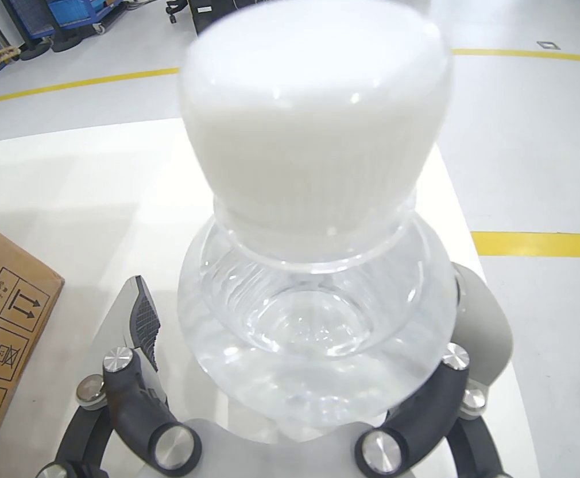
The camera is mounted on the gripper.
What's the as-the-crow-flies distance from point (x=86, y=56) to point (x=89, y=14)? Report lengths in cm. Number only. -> 55.6
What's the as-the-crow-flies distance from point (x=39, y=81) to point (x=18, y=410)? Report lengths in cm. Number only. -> 292.8
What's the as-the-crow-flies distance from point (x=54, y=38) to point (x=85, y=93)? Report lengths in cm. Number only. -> 140.1
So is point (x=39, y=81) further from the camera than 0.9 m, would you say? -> yes
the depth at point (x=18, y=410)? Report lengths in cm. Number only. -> 17.6
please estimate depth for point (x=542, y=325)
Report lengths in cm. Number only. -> 75.7
